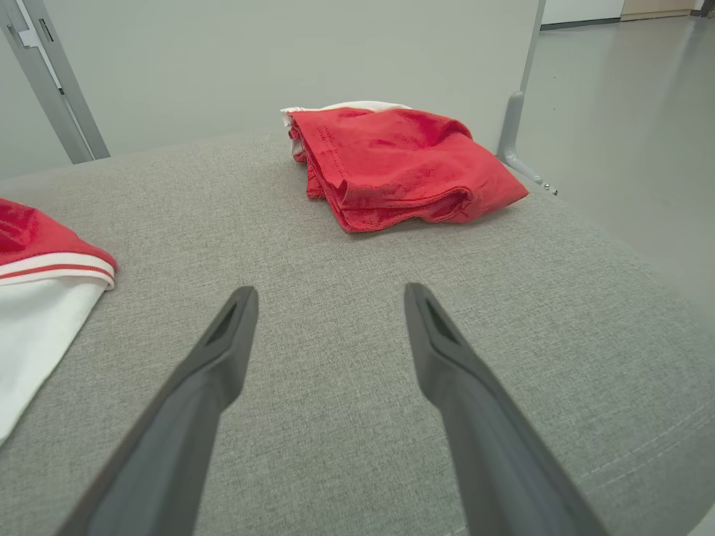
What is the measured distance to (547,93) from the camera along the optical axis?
1743mm

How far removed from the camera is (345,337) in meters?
0.21

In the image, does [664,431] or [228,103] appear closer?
[664,431]

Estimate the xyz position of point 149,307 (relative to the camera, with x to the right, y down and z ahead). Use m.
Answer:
(-0.129, 0.025, 0.214)

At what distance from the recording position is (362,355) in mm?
200

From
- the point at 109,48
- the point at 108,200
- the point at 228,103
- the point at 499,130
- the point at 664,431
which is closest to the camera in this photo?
the point at 664,431

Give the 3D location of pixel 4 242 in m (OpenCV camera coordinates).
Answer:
(-0.214, -0.016, 0.194)

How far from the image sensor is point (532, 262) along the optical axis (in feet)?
0.85

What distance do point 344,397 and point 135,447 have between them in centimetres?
13.5

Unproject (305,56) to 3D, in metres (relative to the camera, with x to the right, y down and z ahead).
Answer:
(-0.104, -0.424, 0.721)

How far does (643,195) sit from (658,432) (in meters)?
1.10

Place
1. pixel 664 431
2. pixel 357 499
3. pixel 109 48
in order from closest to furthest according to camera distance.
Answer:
pixel 357 499 → pixel 664 431 → pixel 109 48

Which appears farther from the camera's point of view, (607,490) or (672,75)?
(672,75)

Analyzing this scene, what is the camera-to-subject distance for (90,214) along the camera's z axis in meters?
0.29

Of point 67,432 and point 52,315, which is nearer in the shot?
point 67,432

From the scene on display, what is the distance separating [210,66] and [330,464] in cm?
74.1

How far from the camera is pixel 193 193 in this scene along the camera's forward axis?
12.42 inches

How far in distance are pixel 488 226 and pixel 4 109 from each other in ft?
2.69

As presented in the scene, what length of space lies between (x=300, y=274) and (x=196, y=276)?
0.07 meters

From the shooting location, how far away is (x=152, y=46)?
23.97 inches

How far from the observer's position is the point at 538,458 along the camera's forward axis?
0.06m

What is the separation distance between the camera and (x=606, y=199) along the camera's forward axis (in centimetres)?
104.2

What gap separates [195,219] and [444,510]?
25.3 cm
